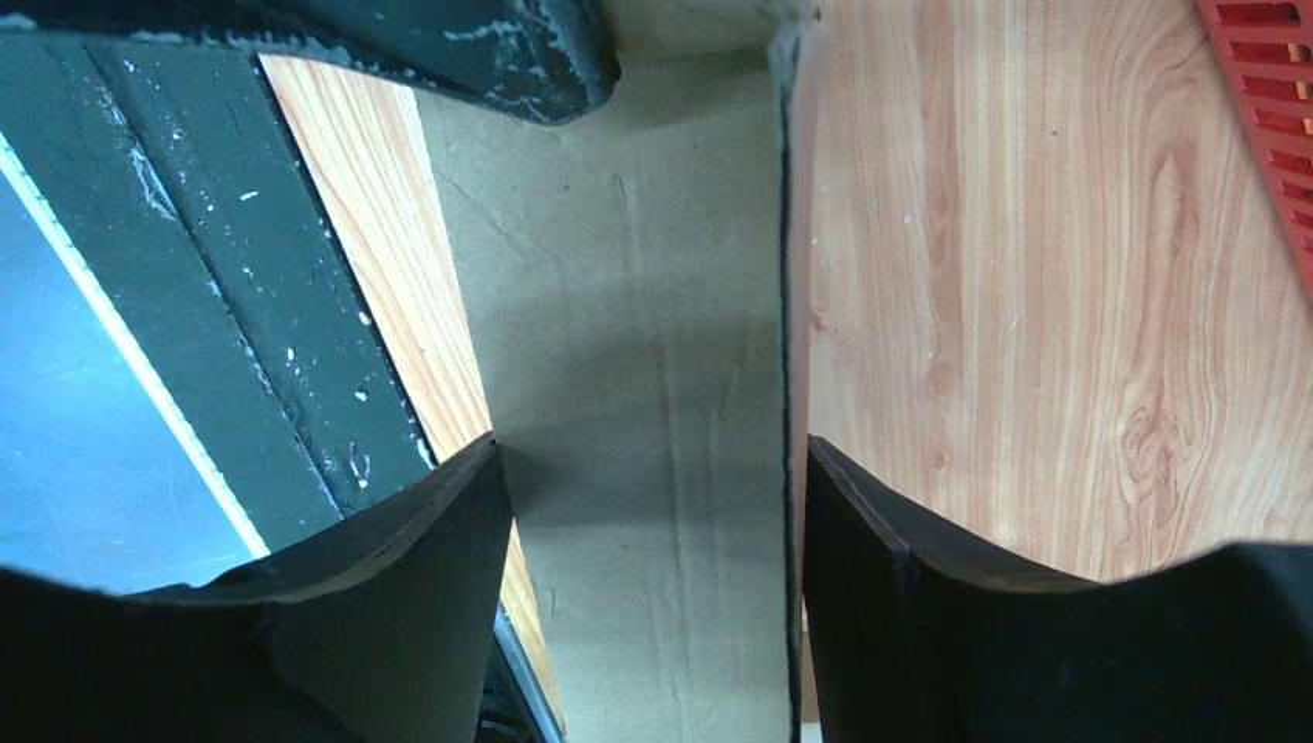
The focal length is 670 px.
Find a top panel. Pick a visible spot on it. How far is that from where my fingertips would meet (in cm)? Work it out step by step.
Where the fingertips would meet: pixel (623, 448), depth ~ 14.9 cm
Top panel: pixel (649, 387), depth ~ 12.1 cm
Forward = object depth - fingertip depth = 12.1 - 14.9 = -2.8 cm
Right of the fingertips ~ 0.6 cm
Down from the fingertips ~ -1.4 cm
Straight-line distance = sqrt(forward**2 + right**2 + down**2) = sqrt((-2.8)**2 + 0.6**2 + (-1.4)**2) = 3.2 cm
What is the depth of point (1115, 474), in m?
0.345
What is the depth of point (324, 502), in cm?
36.7
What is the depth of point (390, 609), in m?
0.077
